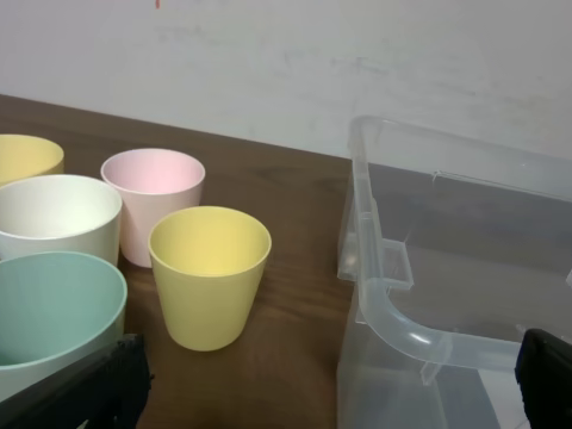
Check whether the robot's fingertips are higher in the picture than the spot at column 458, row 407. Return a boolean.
True.
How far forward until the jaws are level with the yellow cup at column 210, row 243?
0.182 m.
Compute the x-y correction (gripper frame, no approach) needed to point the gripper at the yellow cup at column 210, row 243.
0.087 m left and 0.076 m down.
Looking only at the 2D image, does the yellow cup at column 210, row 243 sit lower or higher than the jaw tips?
Higher.
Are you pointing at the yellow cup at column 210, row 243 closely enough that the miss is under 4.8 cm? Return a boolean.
False
